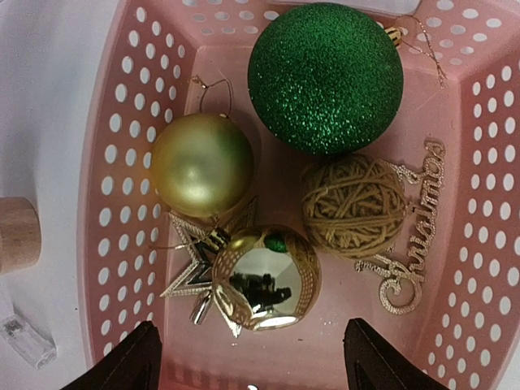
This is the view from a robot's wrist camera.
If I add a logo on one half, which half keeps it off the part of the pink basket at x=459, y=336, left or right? left
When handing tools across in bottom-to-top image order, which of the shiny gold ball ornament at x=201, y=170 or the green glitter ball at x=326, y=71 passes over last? the green glitter ball
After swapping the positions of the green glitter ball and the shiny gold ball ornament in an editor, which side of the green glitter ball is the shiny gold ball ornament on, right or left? right
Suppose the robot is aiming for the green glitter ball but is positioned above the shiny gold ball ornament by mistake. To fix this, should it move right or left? right
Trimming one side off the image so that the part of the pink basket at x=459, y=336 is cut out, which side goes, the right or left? right
